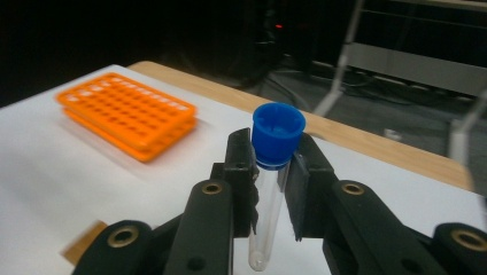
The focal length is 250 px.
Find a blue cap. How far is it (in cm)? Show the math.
Position in the image: (279, 122)
Edges: (278, 103), (278, 165)
Span in pixels = 165 - 103 = 62 px
True span ≈ 1.8 cm
Distance from the camera = focal length × true span / span in pixels = 250 × 1.8 / 62 = 7.3 cm
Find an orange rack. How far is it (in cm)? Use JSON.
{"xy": [139, 117], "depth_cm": 39.9}
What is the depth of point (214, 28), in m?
1.516
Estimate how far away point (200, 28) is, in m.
1.530
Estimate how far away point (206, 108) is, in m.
0.507
